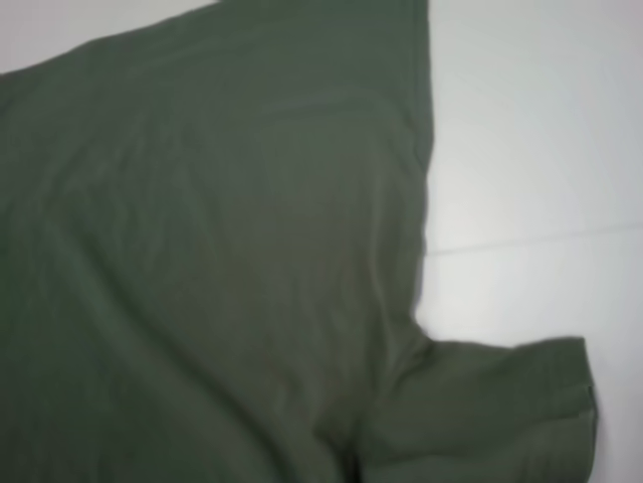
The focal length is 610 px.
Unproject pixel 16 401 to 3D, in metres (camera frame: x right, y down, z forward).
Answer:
(-0.224, 0.115, 0.444)

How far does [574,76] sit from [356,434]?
281 millimetres

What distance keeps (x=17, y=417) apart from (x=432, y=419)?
0.299 metres

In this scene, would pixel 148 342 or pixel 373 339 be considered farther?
pixel 148 342

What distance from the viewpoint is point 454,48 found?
1.585 feet

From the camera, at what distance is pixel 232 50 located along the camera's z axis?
23.74 inches

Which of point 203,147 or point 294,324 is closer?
point 294,324

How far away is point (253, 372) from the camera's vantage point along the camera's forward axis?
378 mm

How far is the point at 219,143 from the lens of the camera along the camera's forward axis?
52.6 centimetres

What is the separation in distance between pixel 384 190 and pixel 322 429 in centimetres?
17.1

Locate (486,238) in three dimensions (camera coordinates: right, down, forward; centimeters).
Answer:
(9.7, -0.2, 37.2)

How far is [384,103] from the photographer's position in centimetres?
47.8

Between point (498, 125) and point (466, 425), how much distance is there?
0.211 m

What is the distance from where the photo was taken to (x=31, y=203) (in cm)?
58.3

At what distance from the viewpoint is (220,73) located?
0.587m

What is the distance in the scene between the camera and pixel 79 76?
0.693m

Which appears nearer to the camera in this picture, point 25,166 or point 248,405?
point 248,405
